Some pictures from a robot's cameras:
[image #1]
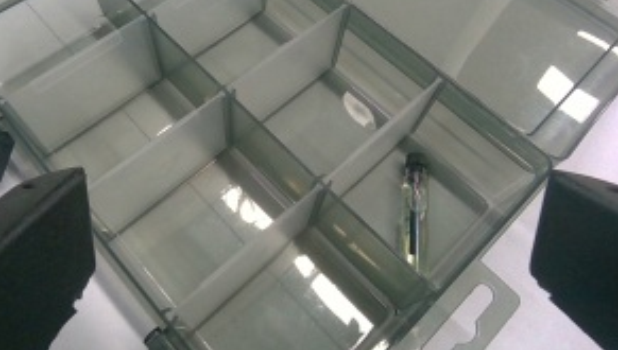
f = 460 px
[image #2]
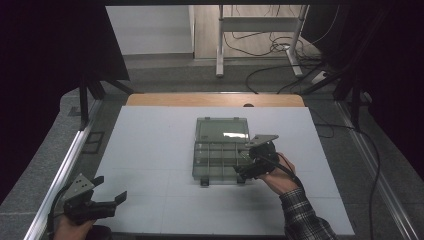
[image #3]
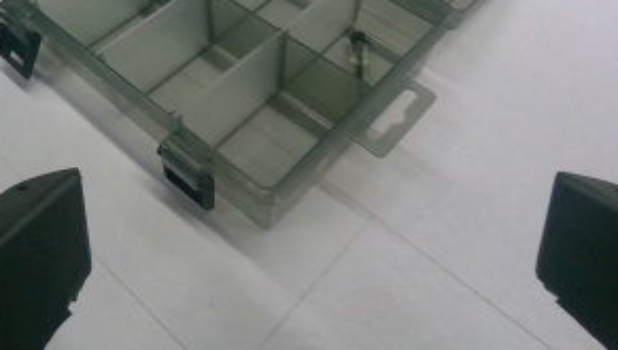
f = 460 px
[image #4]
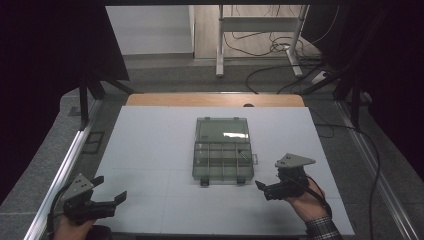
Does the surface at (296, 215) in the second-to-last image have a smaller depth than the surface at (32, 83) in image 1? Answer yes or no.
No.

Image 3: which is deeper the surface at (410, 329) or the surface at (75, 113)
The surface at (75, 113).

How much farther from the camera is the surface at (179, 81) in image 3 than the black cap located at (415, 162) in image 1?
3.7 centimetres.

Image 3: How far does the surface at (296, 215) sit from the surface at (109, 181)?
8.6 centimetres.

